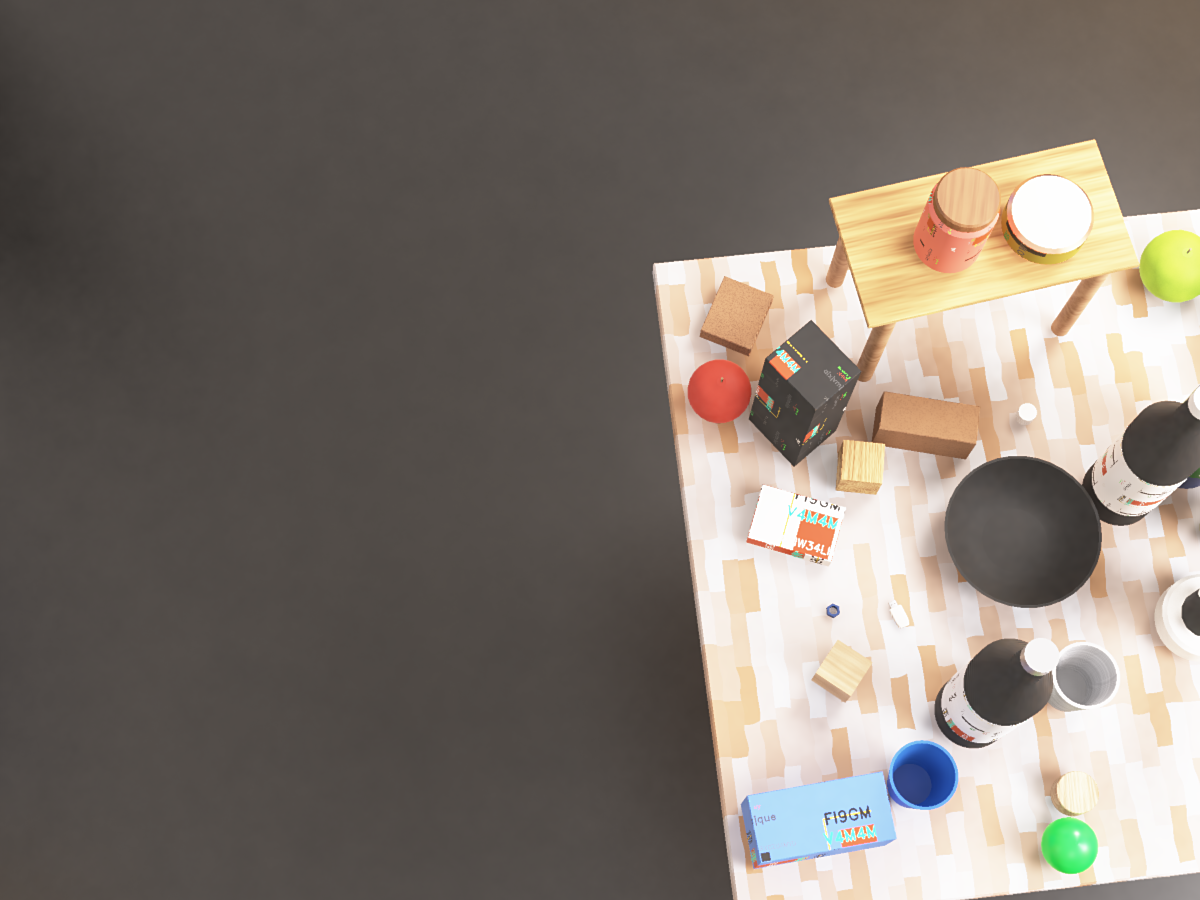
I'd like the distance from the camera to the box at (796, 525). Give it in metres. 1.90 metres.
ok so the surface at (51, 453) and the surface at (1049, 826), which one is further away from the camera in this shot The surface at (51, 453) is the more distant one.
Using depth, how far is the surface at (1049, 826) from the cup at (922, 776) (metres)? My estimate is 0.13 metres.
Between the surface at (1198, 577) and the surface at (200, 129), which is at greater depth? The surface at (200, 129) sits farther back.
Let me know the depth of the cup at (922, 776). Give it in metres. Looks like 1.85 metres.
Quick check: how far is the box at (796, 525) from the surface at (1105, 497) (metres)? The distance is about 0.32 metres.
